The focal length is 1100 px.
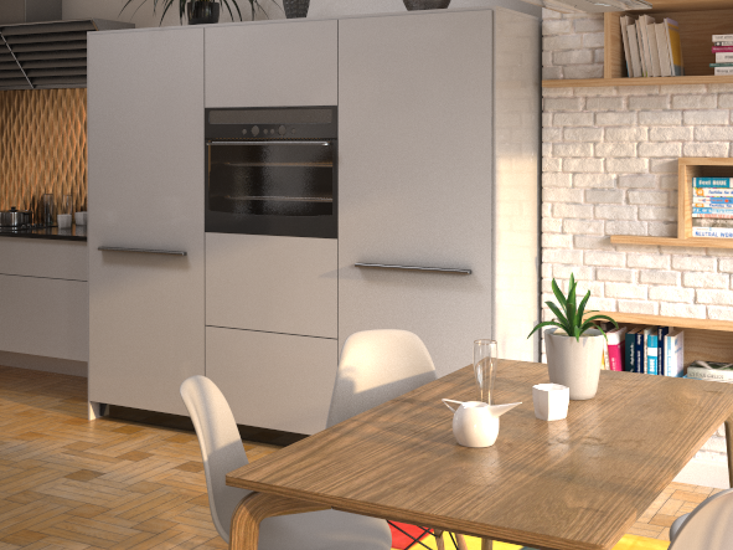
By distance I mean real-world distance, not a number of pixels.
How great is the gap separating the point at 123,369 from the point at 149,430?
331mm

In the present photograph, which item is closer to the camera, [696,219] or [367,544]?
[367,544]

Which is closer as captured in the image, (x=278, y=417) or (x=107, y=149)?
(x=278, y=417)

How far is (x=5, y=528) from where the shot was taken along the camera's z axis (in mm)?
4208

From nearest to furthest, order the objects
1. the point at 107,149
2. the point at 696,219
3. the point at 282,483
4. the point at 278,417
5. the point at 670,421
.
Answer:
the point at 282,483, the point at 670,421, the point at 696,219, the point at 278,417, the point at 107,149

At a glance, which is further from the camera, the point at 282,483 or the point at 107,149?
the point at 107,149

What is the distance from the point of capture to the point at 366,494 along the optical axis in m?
2.21

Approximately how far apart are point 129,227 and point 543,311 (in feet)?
6.85

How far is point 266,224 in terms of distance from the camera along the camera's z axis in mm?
5114

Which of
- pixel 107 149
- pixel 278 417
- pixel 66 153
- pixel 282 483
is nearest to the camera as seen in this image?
pixel 282 483

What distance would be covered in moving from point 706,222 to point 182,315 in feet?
8.13

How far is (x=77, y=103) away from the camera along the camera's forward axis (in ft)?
21.8

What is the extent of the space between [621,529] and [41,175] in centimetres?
551

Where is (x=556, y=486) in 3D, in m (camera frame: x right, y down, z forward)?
(0.38, 0.42, 2.26)

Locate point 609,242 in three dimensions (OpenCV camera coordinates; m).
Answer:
(1.07, -0.14, 4.85)

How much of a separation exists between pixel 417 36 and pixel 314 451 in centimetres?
259

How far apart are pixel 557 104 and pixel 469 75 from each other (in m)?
0.55

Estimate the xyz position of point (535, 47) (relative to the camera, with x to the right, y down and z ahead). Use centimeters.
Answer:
(76, -102, 489)

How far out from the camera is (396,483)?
2.27 metres

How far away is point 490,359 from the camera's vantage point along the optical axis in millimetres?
2786

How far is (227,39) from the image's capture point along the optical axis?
511 centimetres

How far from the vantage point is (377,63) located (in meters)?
4.75

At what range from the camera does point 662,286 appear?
477cm
